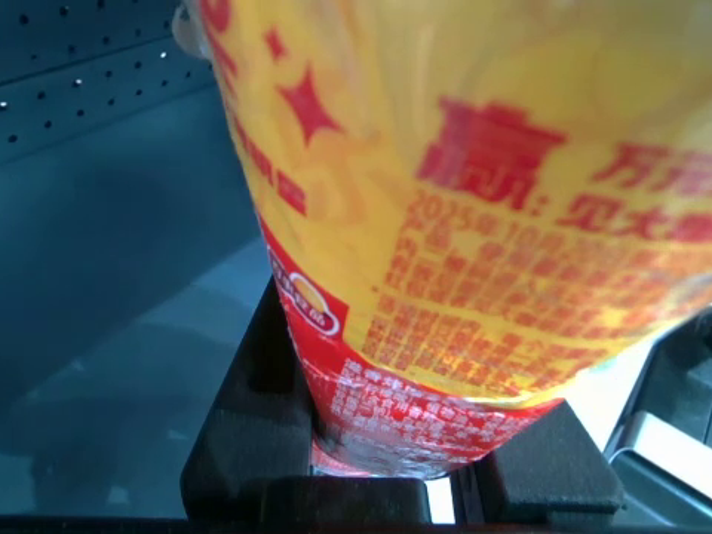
Prompt: Need to know the nearer one: the spot at pixel (20, 462) or the spot at pixel (155, 303). Reply in plain English.
Response: Between the spot at pixel (20, 462) and the spot at pixel (155, 303), the one closer to the camera is the spot at pixel (20, 462).

Prompt: Out of the spot at pixel (122, 478) and the spot at pixel (192, 338), which is closer in? Reply in plain English.
Response: Comparing the spot at pixel (122, 478) and the spot at pixel (192, 338), the smaller distance from the camera belongs to the spot at pixel (122, 478).

Prompt: What's the straight distance from the spot at pixel (122, 478) over to the spot at pixel (49, 493)? [centimetres] Reply in plain English.
Response: The distance from the spot at pixel (122, 478) to the spot at pixel (49, 493) is 2.8 centimeters.

Prompt: How far from the camera would you say the spot at pixel (671, 481) is? [centimetres] Reply in plain English.
Response: The spot at pixel (671, 481) has a depth from the camera of 34.7 centimeters.

Prompt: Tell me how far into the scene the spot at pixel (45, 251) sits, measured from the camera. [centimetres] Reply in plain English.
Response: The distance between the camera and the spot at pixel (45, 251) comes out to 25.2 centimeters.

Prompt: Tell me the distance between the spot at pixel (20, 462) and the spot at pixel (192, 338). [centimetres] Reply in plain English.
Response: The spot at pixel (20, 462) and the spot at pixel (192, 338) are 9.0 centimeters apart.

Prompt: distance from camera to the spot at pixel (49, 493)? [centimetres] Reply in plain English.
Response: The spot at pixel (49, 493) sits 19.3 centimeters from the camera.

Prompt: How much is the distance from the spot at pixel (155, 303) to the spot at pixel (45, 251)? [centimetres] Reply in plain English.
Response: A string stretched from the spot at pixel (155, 303) to the spot at pixel (45, 251) would measure 6.5 centimeters.

